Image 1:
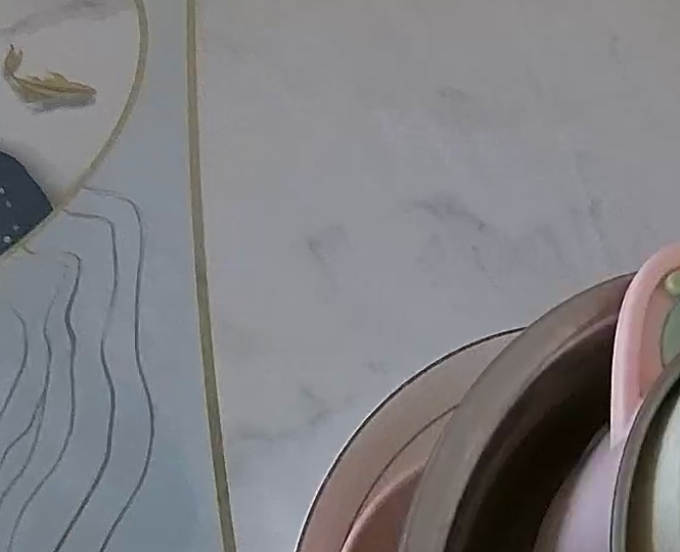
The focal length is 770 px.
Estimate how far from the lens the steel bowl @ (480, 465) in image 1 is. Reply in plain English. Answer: 13.5 centimetres, roughly.
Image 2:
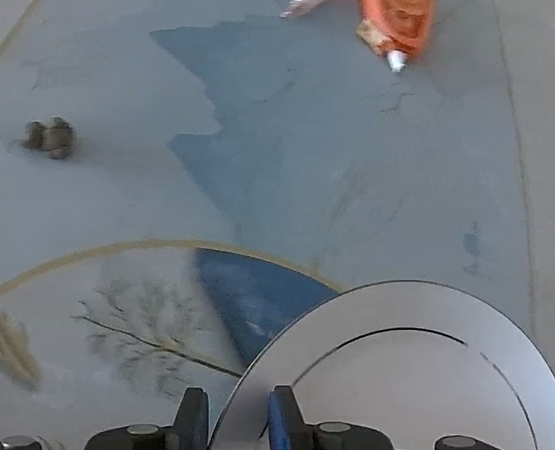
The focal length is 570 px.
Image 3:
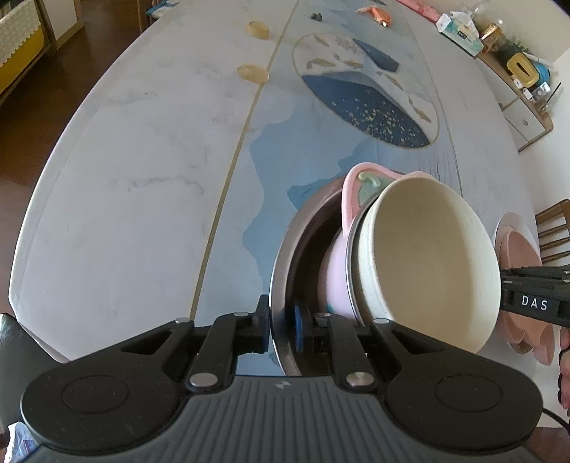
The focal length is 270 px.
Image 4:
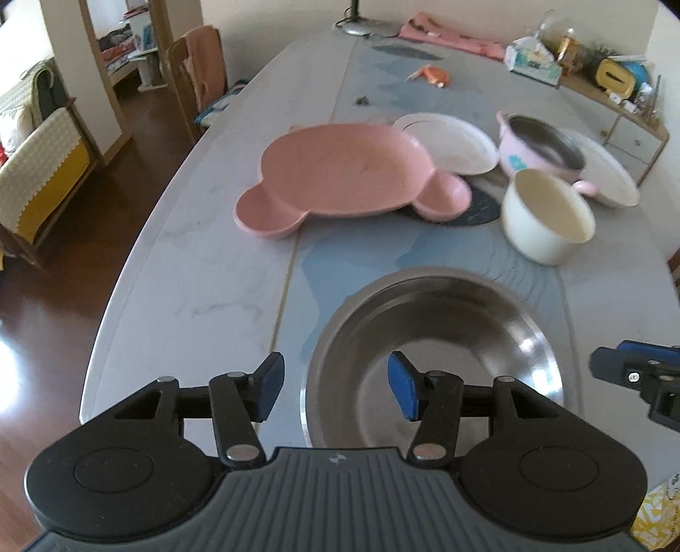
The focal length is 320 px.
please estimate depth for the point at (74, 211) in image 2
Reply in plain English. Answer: Roughly 21.8 centimetres from the viewpoint.
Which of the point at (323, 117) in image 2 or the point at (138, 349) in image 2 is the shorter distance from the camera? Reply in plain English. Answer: The point at (138, 349) in image 2 is closer to the camera.
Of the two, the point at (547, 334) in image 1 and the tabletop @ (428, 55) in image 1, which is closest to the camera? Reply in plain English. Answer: I'd say the point at (547, 334) in image 1.
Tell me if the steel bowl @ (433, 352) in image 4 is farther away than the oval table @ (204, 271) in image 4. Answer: Nope
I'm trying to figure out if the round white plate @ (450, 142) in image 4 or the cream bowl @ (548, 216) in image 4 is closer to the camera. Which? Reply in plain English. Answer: It looks like the cream bowl is nearer.
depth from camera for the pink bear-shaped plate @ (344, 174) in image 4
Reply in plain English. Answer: 37.1 centimetres, roughly.
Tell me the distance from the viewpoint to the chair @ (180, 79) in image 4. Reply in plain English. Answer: It's 76.3 centimetres away.
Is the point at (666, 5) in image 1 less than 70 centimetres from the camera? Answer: Yep
